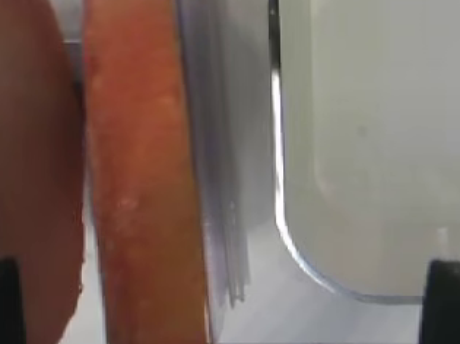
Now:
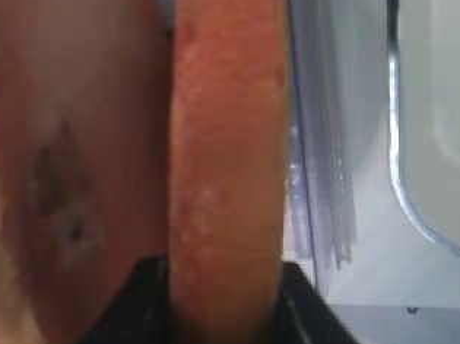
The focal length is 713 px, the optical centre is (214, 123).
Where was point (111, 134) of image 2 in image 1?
[15, 175]
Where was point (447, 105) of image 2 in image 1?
[327, 156]
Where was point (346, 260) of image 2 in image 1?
[240, 299]
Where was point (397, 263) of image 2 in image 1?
[287, 302]
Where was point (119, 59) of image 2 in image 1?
[25, 106]
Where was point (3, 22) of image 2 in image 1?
out of view
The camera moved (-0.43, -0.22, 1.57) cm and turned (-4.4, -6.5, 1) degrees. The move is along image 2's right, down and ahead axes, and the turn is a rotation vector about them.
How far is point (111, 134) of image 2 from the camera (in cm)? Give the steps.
In image 1: (15, 175)
Lens distortion: small
Without the rotation = (15, 175) rotated by (4.4, 6.5, -1) degrees = (101, 122)
Shift in y = 122 − 134 = -12 px
Pixels from centre = 122 − 123 = -1 px
Depth = (focal length × move down − pixels from centre × move ahead) ÷ shift = (713 × (-0.22) − (-1) × 1.57) ÷ (-12) = (-156.86 − (-1.57)) ÷ (-12) = -155.29 ÷ (-12) = 12.9 cm
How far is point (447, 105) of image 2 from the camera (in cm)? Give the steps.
In image 1: (327, 156)
Lens distortion: small
Without the rotation = (327, 156) rotated by (4.4, 6.5, -1) degrees = (412, 99)
Shift in x = 412 − 447 = -35 px
Pixels from centre = 412 − 214 = 198 px
Depth = (focal length × move right − pixels from centre × move ahead) ÷ shift = (713 × (-0.43) − 198 × 1.57) ÷ (-35) = (-306.59 − 310.86) ÷ (-35) = -617.45 ÷ (-35) = 17.6 cm
